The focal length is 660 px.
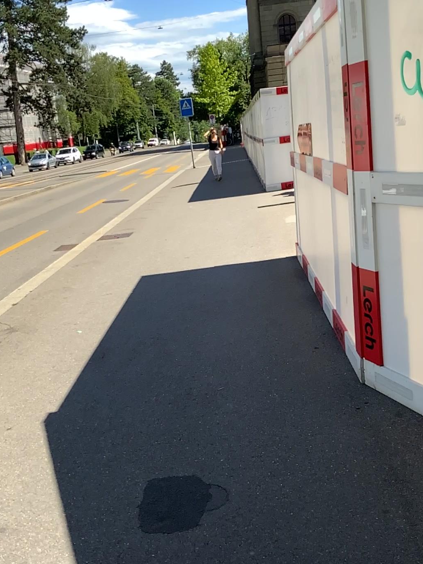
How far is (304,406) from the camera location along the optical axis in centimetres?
336

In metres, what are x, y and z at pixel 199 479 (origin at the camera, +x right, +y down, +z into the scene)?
(-0.05, 0.83, 2.74)

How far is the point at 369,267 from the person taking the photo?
3.37 m

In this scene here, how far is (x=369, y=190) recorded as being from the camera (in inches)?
127

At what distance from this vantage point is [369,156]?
3.14 metres

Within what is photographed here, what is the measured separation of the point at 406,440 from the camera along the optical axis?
9.44ft

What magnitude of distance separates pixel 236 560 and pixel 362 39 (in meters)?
2.29

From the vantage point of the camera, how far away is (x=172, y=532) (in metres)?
2.39

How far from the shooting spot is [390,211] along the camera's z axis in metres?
3.09

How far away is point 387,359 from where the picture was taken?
3.33 m

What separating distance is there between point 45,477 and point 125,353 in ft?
5.25

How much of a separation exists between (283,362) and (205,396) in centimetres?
62

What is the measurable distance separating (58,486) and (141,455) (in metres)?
0.40

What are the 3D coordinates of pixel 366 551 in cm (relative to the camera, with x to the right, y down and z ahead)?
(51, 89, 218)

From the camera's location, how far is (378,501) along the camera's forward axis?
2.44m

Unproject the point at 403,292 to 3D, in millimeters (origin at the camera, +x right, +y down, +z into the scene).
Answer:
(892, 47, 3078)
